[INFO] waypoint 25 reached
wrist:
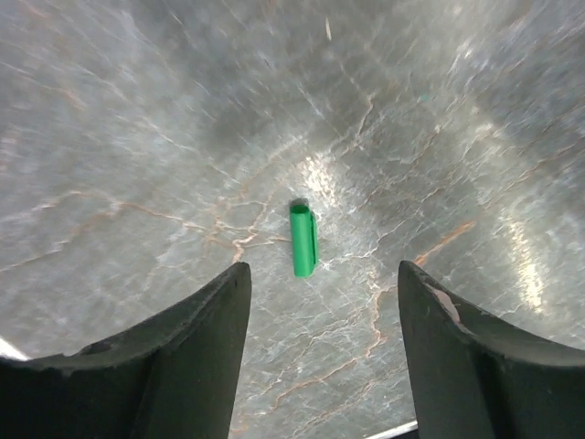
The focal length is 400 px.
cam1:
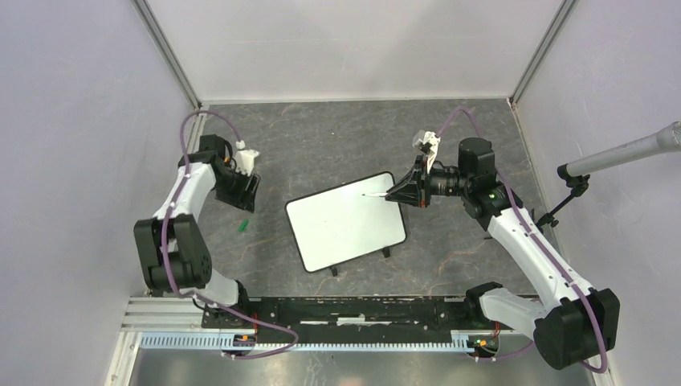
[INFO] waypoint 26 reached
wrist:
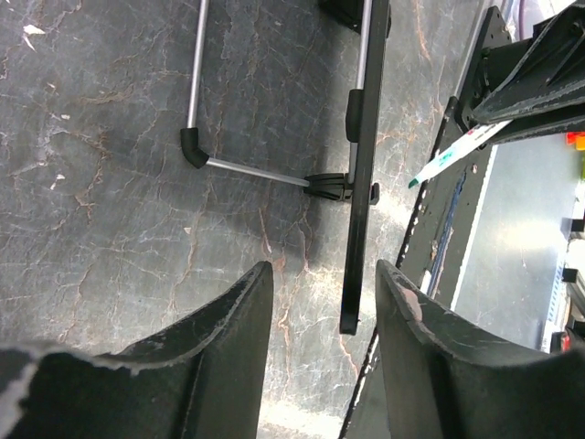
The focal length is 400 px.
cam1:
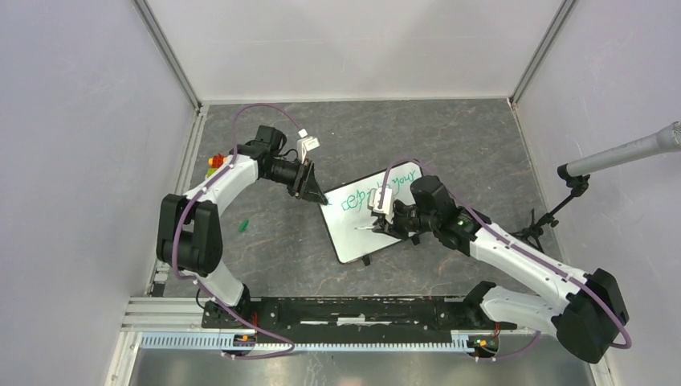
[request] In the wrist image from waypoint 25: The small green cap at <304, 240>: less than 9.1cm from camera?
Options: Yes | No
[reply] No
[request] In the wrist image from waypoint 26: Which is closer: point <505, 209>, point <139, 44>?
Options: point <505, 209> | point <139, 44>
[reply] point <139, 44>
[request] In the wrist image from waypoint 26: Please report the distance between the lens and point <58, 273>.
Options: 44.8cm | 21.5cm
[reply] 21.5cm
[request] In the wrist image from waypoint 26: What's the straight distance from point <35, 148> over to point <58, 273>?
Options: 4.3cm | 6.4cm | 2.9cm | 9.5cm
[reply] 6.4cm
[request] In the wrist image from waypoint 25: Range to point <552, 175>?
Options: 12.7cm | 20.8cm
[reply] 20.8cm
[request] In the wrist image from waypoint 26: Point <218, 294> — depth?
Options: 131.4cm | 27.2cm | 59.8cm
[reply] 27.2cm
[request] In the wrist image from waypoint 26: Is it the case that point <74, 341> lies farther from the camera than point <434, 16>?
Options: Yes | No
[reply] No
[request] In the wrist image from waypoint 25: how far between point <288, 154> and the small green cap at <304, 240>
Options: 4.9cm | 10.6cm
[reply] 4.9cm
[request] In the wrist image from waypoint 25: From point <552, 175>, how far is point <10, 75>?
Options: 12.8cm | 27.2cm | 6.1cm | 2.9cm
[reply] 27.2cm
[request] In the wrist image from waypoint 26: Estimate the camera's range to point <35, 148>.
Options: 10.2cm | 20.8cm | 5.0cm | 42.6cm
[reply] 20.8cm
